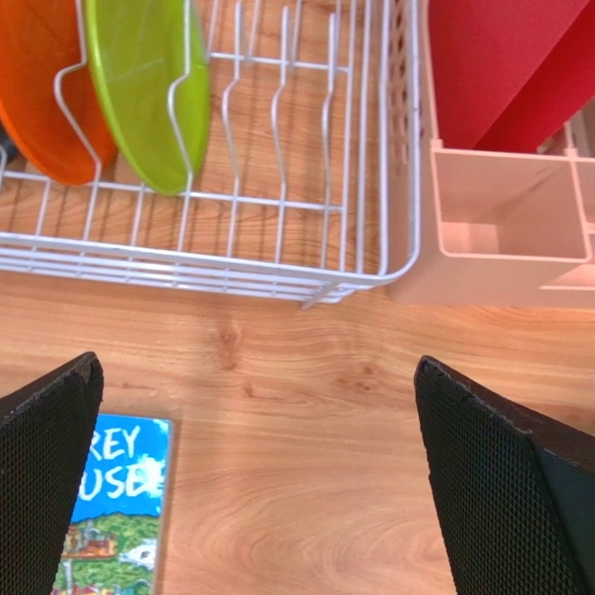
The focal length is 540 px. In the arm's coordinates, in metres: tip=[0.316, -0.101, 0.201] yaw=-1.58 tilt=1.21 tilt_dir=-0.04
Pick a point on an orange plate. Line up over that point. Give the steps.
Orange plate: at (23, 30)
Spot straight below the gripper: (235, 434)
Error right in the image ≈ -0.116 m
Error up in the image ≈ 0.187 m
Image right, in the arm's axes = (cos(yaw), sin(yaw)) = (cos(-1.58), sin(-1.58)) = (-0.009, -1.000)
Image up, in the arm's axes = (-sin(yaw), cos(yaw)) = (1.000, -0.009)
Move = error right * image right + error up * image up = -0.116 * (-0.009, -1.000) + 0.187 * (1.000, -0.009) = (0.188, 0.114) m
Target = tip + move = (0.316, -0.101) + (0.188, 0.114) = (0.504, 0.013) m
Distance to move = sqrt(0.188^2 + 0.114^2) = 0.220 m
Lined up before moving (within 0.02 m)? 0.220 >= 0.02, so no
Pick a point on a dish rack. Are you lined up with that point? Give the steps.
Dish rack: at (283, 226)
Spot straight below the gripper: (235, 434)
Error right in the image ≈ 0.030 m
Error up in the image ≈ 0.140 m
Image right, in the arm's axes = (cos(yaw), sin(yaw)) = (cos(-1.58), sin(-1.58)) = (-0.009, -1.000)
Image up, in the arm's axes = (-sin(yaw), cos(yaw)) = (1.000, -0.009)
Move = error right * image right + error up * image up = 0.030 * (-0.009, -1.000) + 0.140 * (1.000, -0.009) = (0.140, -0.031) m
Target = tip + move = (0.316, -0.101) + (0.140, -0.031) = (0.456, -0.132) m
Distance to move = sqrt(0.140^2 + (-0.031)^2) = 0.143 m
Lined up (within 0.02 m)? 0.143 >= 0.02, so no
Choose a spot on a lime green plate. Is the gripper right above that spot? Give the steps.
Lime green plate: at (137, 31)
Spot straight below the gripper: (235, 434)
Error right in the image ≈ -0.059 m
Error up in the image ≈ 0.190 m
Image right, in the arm's axes = (cos(yaw), sin(yaw)) = (cos(-1.58), sin(-1.58)) = (-0.009, -1.000)
Image up, in the arm's axes = (-sin(yaw), cos(yaw)) = (1.000, -0.009)
Move = error right * image right + error up * image up = -0.059 * (-0.009, -1.000) + 0.190 * (1.000, -0.009) = (0.191, 0.057) m
Target = tip + move = (0.316, -0.101) + (0.191, 0.057) = (0.507, -0.044) m
Distance to move = sqrt(0.191^2 + 0.057^2) = 0.199 m
Lined up (within 0.02 m)? 0.199 >= 0.02, so no
